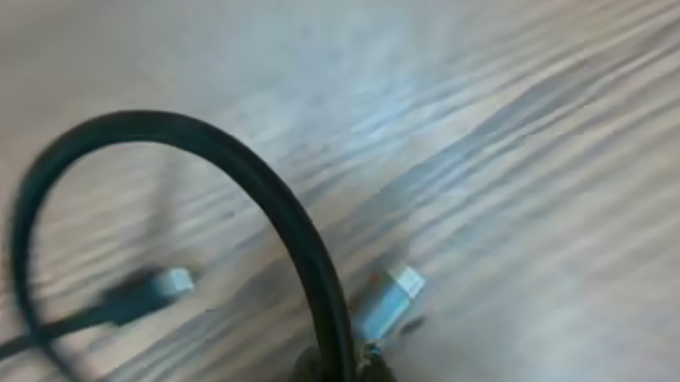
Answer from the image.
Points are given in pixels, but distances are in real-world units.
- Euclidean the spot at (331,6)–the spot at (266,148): 5cm
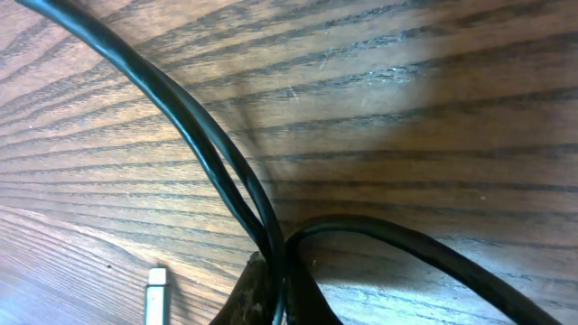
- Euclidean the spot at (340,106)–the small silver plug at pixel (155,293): 12cm
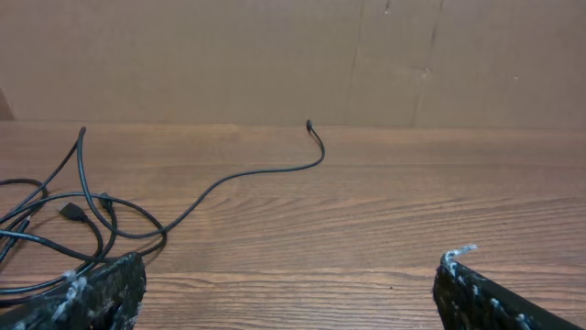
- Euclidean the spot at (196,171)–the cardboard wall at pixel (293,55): 28cm
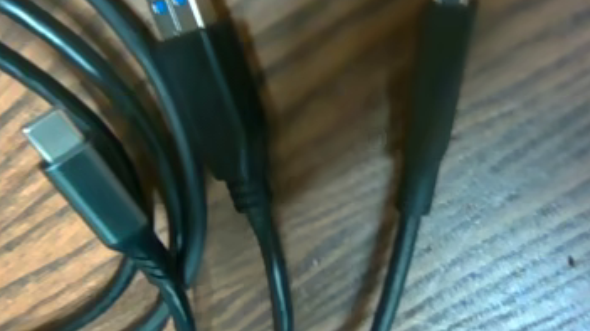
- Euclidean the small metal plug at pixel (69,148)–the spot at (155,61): 3cm
